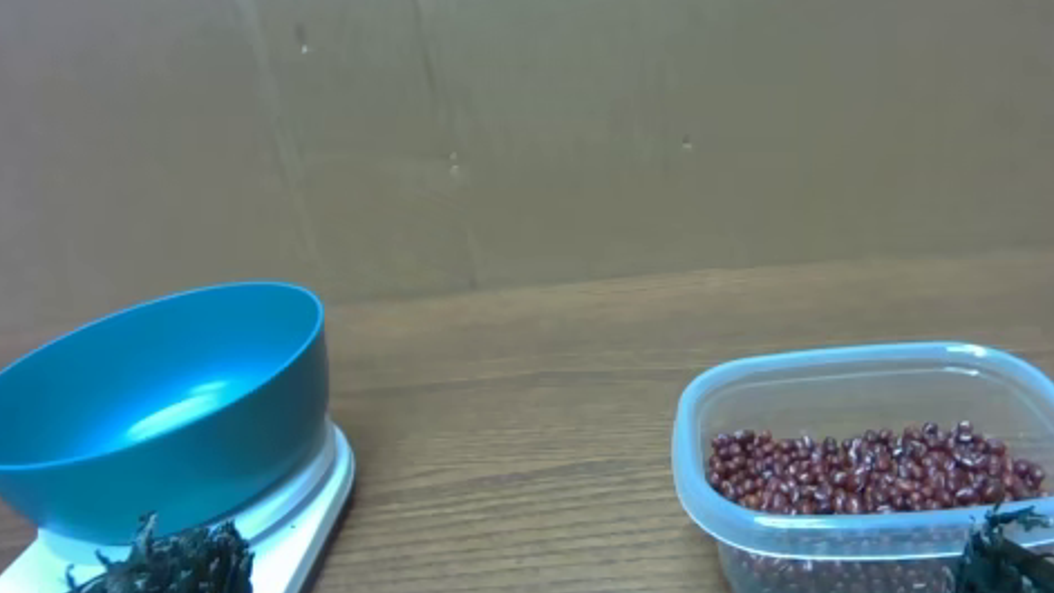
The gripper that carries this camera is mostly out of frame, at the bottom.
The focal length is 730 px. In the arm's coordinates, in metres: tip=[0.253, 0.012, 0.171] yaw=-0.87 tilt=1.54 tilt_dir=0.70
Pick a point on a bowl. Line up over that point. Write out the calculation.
Bowl: at (135, 403)
Where the gripper would land: below the image
Error right in the image ≈ -0.286 m
Error up in the image ≈ 0.273 m
Image right, in the arm's axes = (cos(yaw), sin(yaw)) = (cos(-0.87), sin(-0.87)) = (0.645, -0.764)
Image up, in the arm's axes = (-sin(yaw), cos(yaw)) = (0.764, 0.645)
Move = error right × image right + error up × image up = -0.286 × (0.645, -0.764) + 0.273 × (0.764, 0.645) = (0.024, 0.395) m
New position = tip + move = (0.253, 0.012) + (0.024, 0.395) = (0.277, 0.407) m
Length of the move = √(0.024² + 0.395²) = 0.396 m
Lined up before moving (within 0.02 m)? 0.396 ≥ 0.02, so no
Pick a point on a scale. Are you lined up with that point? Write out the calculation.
Scale: at (285, 524)
Where the gripper would land: below the image
Error right in the image ≈ -0.177 m
Error up in the image ≈ 0.198 m
Image right, in the arm's axes = (cos(yaw), sin(yaw)) = (cos(-0.87), sin(-0.87)) = (0.645, -0.764)
Image up, in the arm's axes = (-sin(yaw), cos(yaw)) = (0.764, 0.645)
Move = error right × image right + error up × image up = -0.177 × (0.645, -0.764) + 0.198 × (0.764, 0.645) = (0.037, 0.263) m
New position = tip + move = (0.253, 0.012) + (0.037, 0.263) = (0.290, 0.275) m
Length of the move = √(0.037² + 0.263²) = 0.266 m
Lined up (within 0.02 m)? 0.266 ≥ 0.02, so no
